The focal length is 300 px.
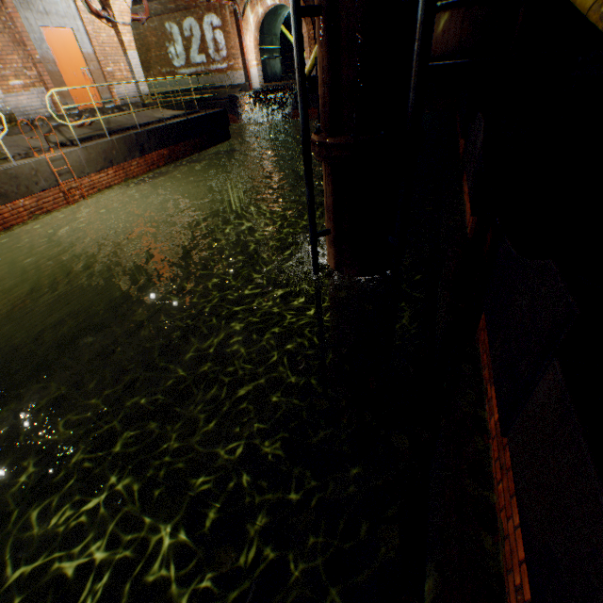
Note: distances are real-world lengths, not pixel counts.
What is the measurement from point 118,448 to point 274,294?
6476 millimetres

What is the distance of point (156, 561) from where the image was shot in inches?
206

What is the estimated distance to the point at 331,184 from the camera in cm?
360

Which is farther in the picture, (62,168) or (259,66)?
(259,66)

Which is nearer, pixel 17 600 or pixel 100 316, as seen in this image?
pixel 17 600

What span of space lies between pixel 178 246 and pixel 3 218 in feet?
18.4

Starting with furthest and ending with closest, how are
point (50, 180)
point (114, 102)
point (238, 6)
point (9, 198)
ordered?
1. point (238, 6)
2. point (114, 102)
3. point (50, 180)
4. point (9, 198)

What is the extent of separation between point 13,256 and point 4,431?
13.3ft

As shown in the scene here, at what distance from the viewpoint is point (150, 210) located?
10727 millimetres

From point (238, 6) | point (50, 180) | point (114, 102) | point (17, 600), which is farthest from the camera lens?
point (238, 6)

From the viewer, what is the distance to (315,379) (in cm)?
776

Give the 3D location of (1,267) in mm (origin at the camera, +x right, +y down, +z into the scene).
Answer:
(-7057, -809, 7090)

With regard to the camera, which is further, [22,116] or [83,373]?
[22,116]

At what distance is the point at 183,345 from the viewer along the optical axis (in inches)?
364

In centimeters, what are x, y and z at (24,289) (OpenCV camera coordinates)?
(-697, -30, 757)

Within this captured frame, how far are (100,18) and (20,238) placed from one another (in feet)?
28.7

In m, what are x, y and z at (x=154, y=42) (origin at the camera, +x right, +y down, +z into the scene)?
(-9.53, -16.82, 19.61)

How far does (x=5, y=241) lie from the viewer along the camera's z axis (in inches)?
279

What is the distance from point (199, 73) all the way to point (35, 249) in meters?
18.2

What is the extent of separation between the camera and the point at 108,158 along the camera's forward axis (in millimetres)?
9016

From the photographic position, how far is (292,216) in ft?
54.0

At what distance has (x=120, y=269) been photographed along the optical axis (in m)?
9.76

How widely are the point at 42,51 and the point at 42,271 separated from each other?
6.79 meters
